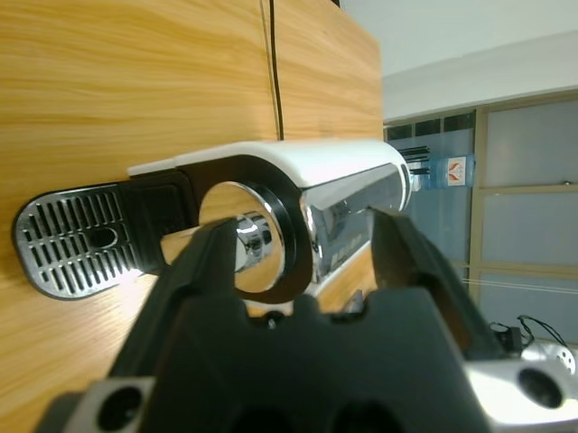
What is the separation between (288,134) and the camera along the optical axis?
18.48 inches

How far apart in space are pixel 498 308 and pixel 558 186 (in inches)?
45.55

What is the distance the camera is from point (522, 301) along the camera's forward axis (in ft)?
7.70

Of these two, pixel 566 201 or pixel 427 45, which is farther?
pixel 566 201

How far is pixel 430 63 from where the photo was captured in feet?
5.88

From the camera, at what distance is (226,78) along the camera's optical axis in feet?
1.14

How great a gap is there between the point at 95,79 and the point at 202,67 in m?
0.13

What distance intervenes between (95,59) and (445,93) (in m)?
2.17

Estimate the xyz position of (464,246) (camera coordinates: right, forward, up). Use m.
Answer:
(1.526, 2.409, -0.114)

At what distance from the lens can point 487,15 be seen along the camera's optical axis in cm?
155.1

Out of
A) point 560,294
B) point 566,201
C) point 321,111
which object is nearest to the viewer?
point 321,111

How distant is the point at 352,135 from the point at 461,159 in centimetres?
193.0

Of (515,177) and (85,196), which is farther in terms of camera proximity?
(515,177)

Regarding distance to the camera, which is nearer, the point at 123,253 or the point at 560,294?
the point at 123,253

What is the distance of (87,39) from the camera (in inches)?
8.71

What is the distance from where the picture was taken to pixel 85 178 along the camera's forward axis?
8.95 inches

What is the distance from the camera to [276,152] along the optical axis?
0.457ft

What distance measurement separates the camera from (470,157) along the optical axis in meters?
2.15

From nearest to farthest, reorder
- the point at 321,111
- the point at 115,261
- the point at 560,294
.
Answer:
the point at 115,261, the point at 321,111, the point at 560,294

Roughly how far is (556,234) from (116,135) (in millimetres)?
2872

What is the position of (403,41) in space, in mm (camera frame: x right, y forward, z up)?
(728, 1789, 1292)

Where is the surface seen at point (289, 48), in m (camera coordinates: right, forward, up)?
(-0.009, 0.459, 0.319)

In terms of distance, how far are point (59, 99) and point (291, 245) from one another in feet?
0.75
